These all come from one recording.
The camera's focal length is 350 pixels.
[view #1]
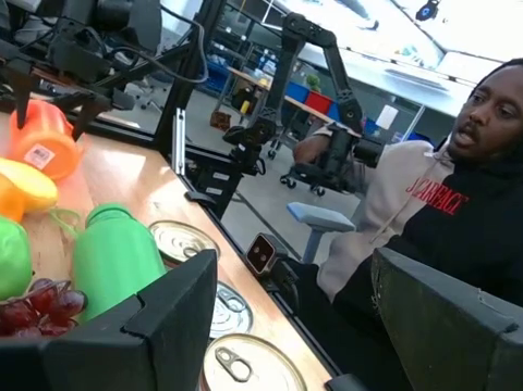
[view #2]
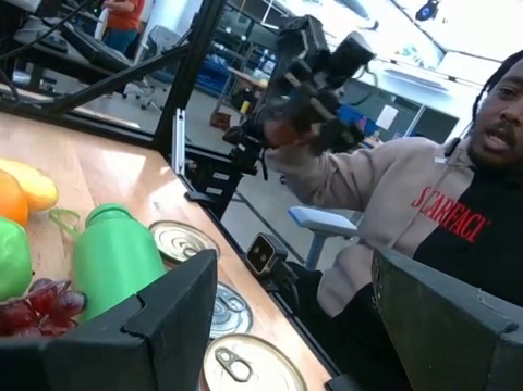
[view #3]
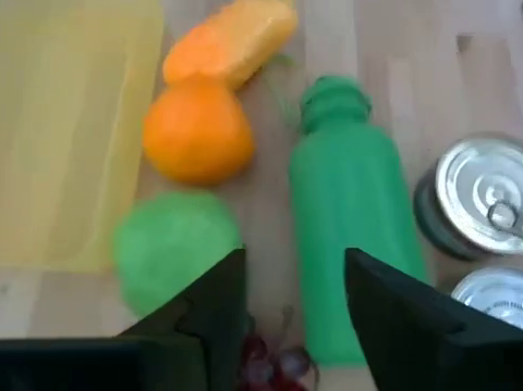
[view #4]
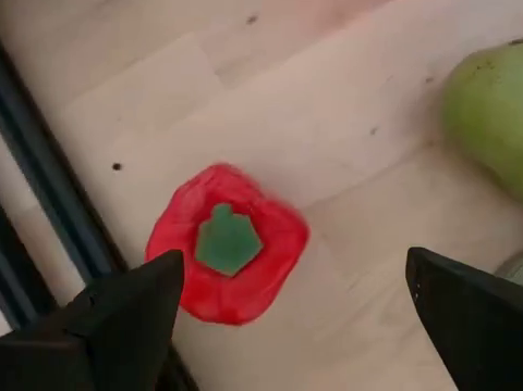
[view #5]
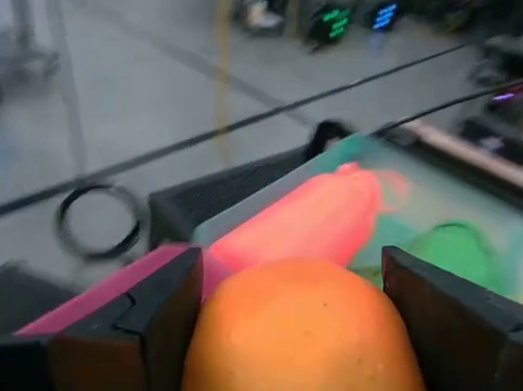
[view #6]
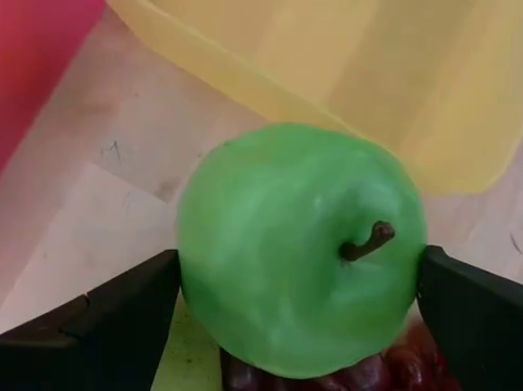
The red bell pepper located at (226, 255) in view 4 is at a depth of 149 millimetres.
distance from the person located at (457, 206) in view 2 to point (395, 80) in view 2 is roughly 4641 millimetres
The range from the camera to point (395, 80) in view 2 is 4661 millimetres.
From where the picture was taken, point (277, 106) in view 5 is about 2389 millimetres away.
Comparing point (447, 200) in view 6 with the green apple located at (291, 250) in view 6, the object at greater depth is point (447, 200) in view 6.
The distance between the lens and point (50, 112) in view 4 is 223 millimetres.
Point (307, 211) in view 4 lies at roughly 226 millimetres from the camera.
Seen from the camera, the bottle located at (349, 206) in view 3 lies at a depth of 196 millimetres.
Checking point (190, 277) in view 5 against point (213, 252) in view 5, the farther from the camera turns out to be point (213, 252) in view 5.
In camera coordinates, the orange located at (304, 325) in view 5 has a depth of 74 millimetres.
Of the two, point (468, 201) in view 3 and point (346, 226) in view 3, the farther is point (468, 201) in view 3.
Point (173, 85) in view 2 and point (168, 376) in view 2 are 743 millimetres apart.
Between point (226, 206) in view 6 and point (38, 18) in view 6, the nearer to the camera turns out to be point (226, 206) in view 6.
